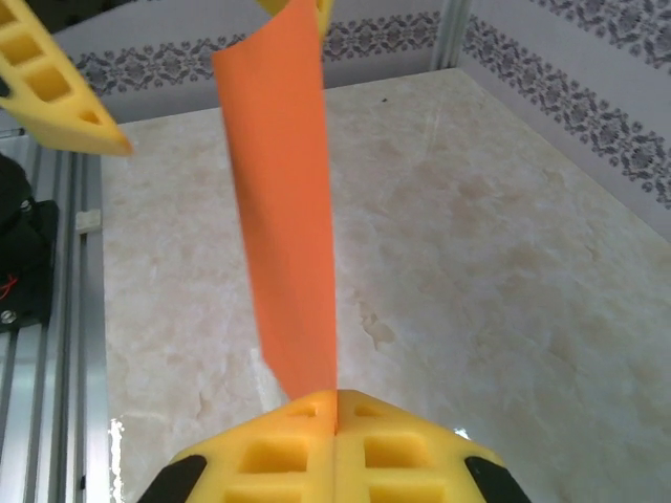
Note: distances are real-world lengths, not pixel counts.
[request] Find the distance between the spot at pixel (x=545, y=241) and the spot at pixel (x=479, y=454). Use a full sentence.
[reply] The estimated distance from the spot at pixel (x=479, y=454) to the spot at pixel (x=545, y=241) is 546 mm.
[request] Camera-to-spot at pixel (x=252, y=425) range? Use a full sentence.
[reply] The camera's distance to the spot at pixel (x=252, y=425) comes out to 73 mm.
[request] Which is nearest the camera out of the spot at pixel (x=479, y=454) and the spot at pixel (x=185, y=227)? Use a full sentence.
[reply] Between the spot at pixel (x=479, y=454) and the spot at pixel (x=185, y=227), the lens is nearest to the spot at pixel (x=479, y=454).
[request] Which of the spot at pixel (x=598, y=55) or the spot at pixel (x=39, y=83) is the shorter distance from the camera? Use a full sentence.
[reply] Between the spot at pixel (x=598, y=55) and the spot at pixel (x=39, y=83), the one more in the foreground is the spot at pixel (x=39, y=83).
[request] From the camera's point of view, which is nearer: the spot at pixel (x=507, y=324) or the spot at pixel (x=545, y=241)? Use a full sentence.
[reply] For the spot at pixel (x=507, y=324) versus the spot at pixel (x=545, y=241), closer to the camera is the spot at pixel (x=507, y=324).
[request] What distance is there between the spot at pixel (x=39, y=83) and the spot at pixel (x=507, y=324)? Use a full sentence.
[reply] A string stretched from the spot at pixel (x=39, y=83) to the spot at pixel (x=507, y=324) would measure 456 mm.
